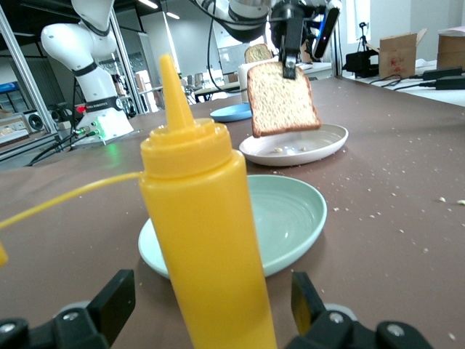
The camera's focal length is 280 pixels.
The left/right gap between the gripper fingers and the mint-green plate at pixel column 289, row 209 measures 7.6 centimeters right.
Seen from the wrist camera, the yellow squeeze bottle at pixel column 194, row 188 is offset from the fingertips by 0.5 centimeters left.
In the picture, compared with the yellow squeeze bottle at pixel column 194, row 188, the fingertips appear lower.
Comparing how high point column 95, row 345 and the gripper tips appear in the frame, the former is lower.
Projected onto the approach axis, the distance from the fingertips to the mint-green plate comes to 16.1 centimeters.
